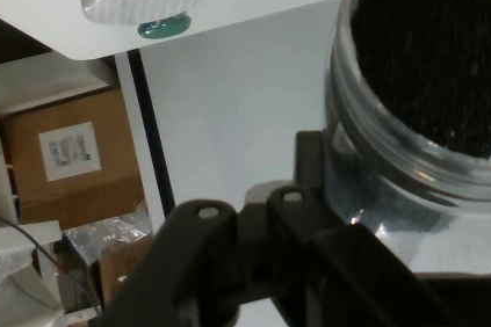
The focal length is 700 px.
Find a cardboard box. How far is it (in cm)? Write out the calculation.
Position in the image: (78, 176)
Endpoints: (59, 105), (86, 222)
Size in pixels = √((86 − 59)² + (222 − 105)²) = 120 px
Real size ≈ 23.8 cm
Depth = focal length × real size ÷ size in pixels = 700 × 23.8 ÷ 120 = 138.8 cm
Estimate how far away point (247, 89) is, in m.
1.05
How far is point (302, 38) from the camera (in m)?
1.02
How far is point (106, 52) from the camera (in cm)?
87.6
